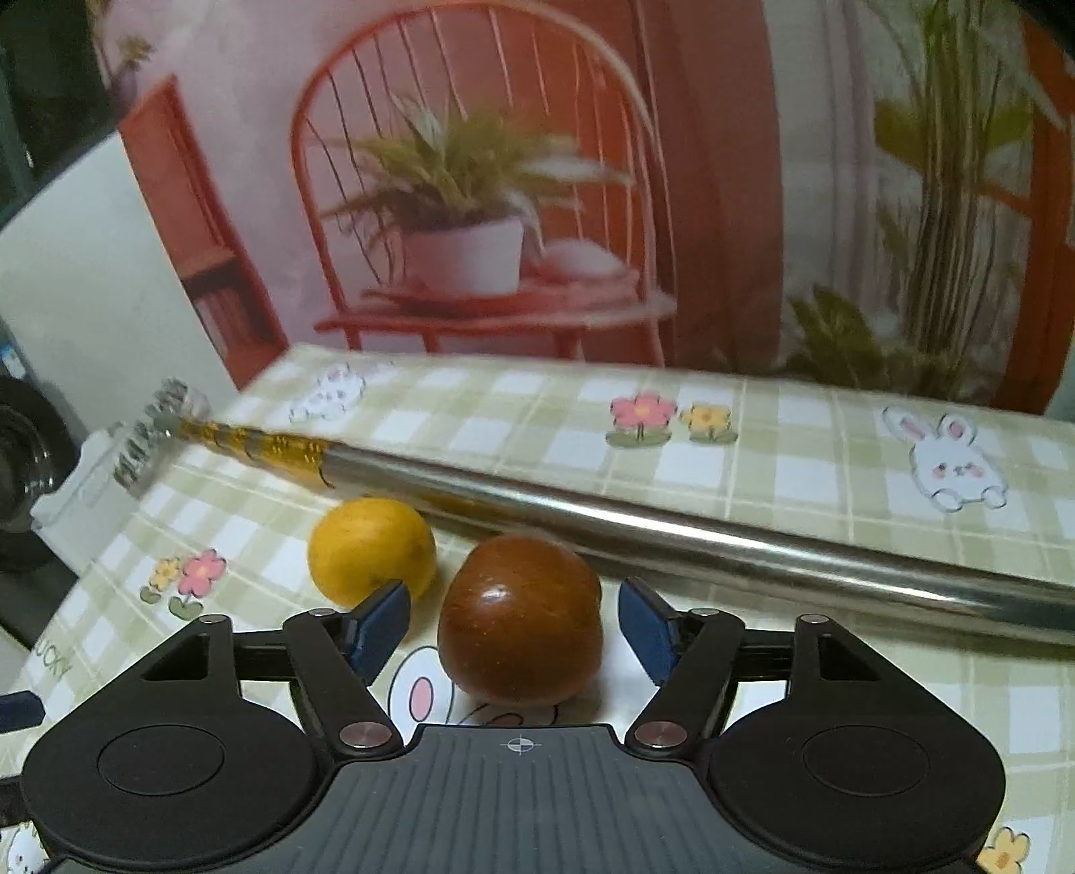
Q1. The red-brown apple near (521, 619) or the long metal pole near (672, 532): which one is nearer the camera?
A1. red-brown apple

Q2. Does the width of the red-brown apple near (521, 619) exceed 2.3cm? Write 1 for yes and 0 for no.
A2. 1

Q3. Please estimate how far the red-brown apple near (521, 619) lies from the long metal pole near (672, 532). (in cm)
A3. 8.2

